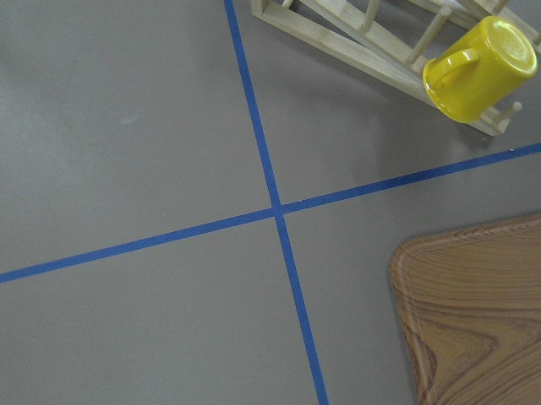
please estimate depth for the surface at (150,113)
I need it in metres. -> About 0.451 metres.
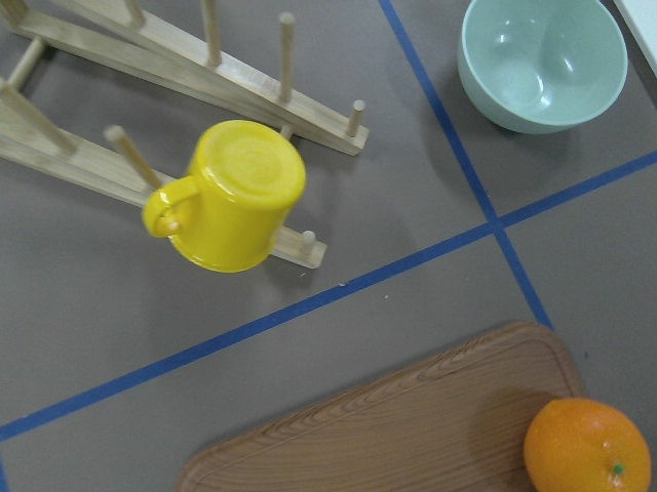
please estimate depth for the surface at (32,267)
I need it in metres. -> About 0.364 metres.
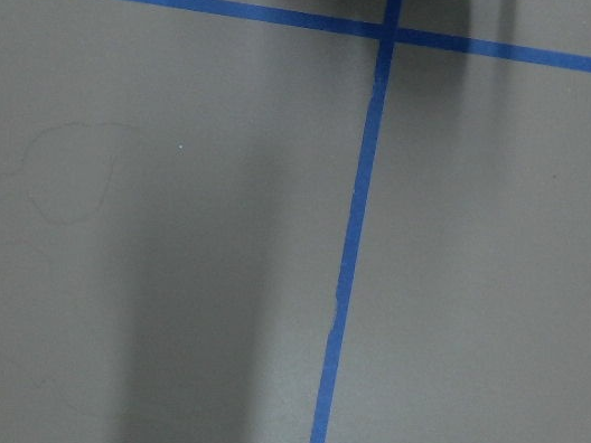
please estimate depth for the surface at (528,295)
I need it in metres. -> About 0.344 metres.
